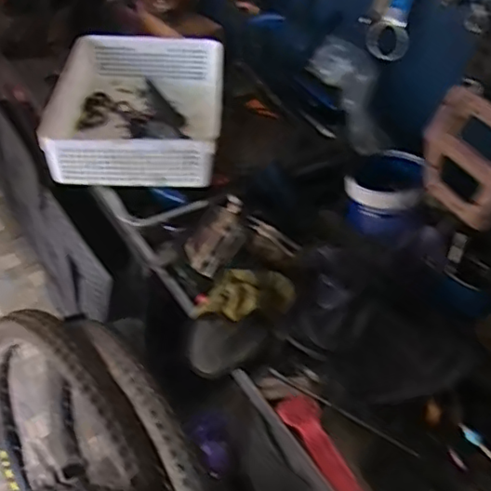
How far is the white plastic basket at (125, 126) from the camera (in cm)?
91.4
